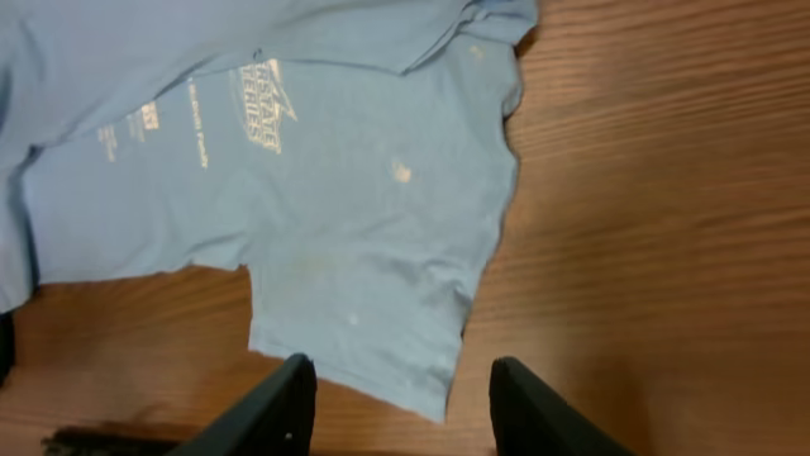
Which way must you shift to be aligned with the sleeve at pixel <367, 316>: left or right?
left
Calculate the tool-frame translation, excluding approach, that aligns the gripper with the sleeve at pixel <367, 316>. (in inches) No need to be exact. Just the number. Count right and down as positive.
[-1, 6]
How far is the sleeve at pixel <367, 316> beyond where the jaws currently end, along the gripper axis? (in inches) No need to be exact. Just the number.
9
